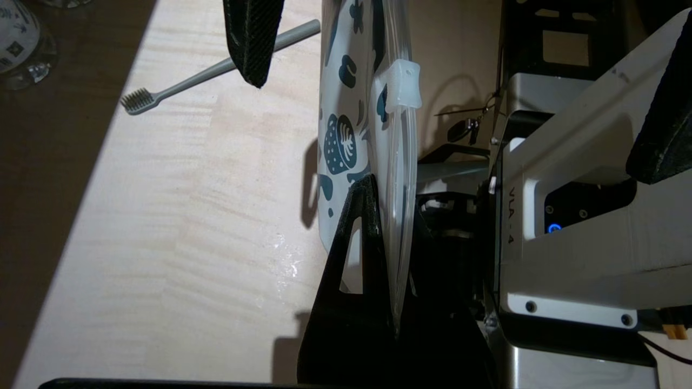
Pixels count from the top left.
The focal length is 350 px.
- the toothbrush at pixel 219,68 camera depth (mm): 294
- point 71,307 camera depth (mm): 243
- the pale wooden table at pixel 178,226 camera depth (mm): 262
- point 130,125 camera depth (mm): 282
- point 577,19 camera depth (mm): 452
- point 299,35 camera depth (mm): 307
